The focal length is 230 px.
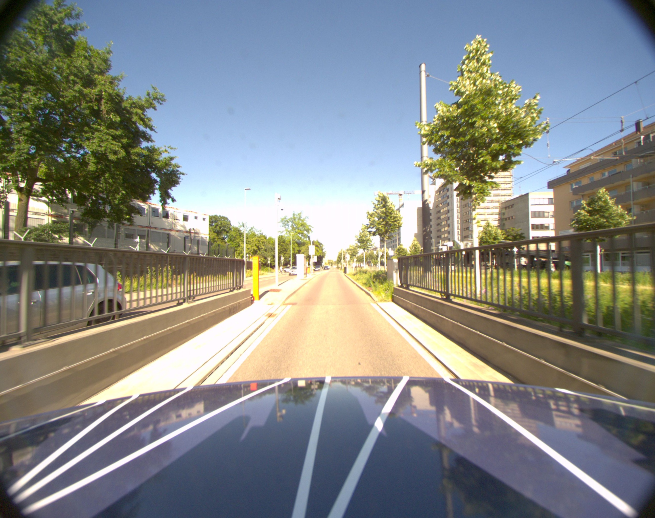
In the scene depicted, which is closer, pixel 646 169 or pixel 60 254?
pixel 60 254

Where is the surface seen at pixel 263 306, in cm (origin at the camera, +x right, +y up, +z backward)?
(-234, -161, -824)

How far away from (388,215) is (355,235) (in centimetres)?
1067

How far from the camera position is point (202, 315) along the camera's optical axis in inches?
194

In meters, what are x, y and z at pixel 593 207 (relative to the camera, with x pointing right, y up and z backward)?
(17.87, 3.65, -15.54)

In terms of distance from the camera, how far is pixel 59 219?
20066 mm

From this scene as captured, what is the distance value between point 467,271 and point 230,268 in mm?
6106

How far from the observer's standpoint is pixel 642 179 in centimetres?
2770

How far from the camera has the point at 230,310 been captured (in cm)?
633

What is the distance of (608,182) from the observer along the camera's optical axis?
29.7 meters

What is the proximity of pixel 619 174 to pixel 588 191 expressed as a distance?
4.32 m

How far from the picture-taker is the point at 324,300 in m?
9.44

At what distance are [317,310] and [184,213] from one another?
29.4 meters

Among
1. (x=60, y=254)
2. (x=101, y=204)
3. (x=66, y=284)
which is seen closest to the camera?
(x=66, y=284)

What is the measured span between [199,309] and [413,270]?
5473 mm

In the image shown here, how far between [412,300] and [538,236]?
268ft

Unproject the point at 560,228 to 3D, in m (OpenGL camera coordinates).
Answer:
(38.11, 5.52, -37.80)

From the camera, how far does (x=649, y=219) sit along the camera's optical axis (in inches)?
1023

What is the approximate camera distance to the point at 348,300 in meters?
9.25

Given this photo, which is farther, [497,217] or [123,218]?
[497,217]

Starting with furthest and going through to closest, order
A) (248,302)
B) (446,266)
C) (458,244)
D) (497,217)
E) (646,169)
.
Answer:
(497,217) > (458,244) > (646,169) > (248,302) > (446,266)

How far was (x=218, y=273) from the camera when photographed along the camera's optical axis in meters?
6.16

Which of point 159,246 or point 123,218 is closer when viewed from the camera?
point 123,218
